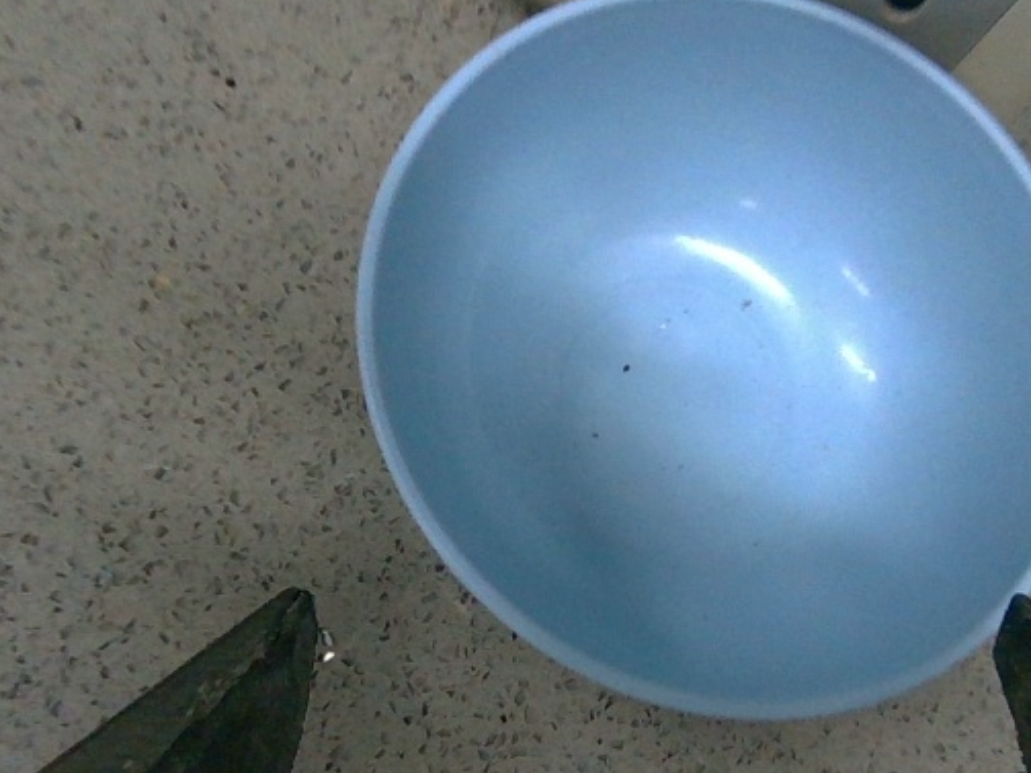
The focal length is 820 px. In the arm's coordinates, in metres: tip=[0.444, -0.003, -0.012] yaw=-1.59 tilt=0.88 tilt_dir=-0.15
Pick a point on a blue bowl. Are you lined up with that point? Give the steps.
Blue bowl: pixel (728, 333)
Spot straight below the gripper: (598, 667)
Offset right in the image ≈ 0.041 m
Offset up in the image ≈ 0.086 m
Image right, in the arm's axes = (cos(yaw), sin(yaw)) = (cos(-1.59), sin(-1.59)) = (-0.019, -1.000)
Image up, in the arm's axes = (-sin(yaw), cos(yaw)) = (1.000, -0.019)
Move = offset right × image right + offset up × image up = 0.041 × (-0.019, -1.000) + 0.086 × (1.000, -0.019) = (0.085, -0.043) m
Target = tip + move = (0.444, -0.003) + (0.085, -0.043) = (0.529, -0.046) m
Length of the move = √(0.085² + (-0.043)²) = 0.095 m
Lined up (within 0.02 m)? 0.095 ≥ 0.02, so no
